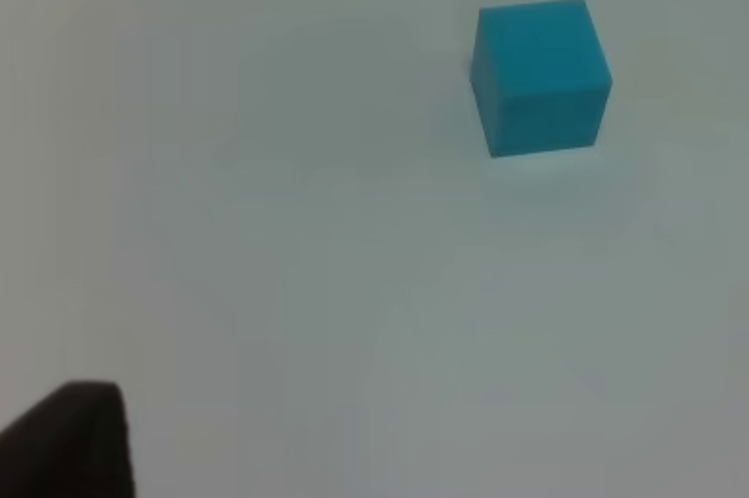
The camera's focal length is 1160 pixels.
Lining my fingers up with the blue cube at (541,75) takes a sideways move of 1.3 centimetres right.
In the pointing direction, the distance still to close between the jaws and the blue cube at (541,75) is 24.2 centimetres.
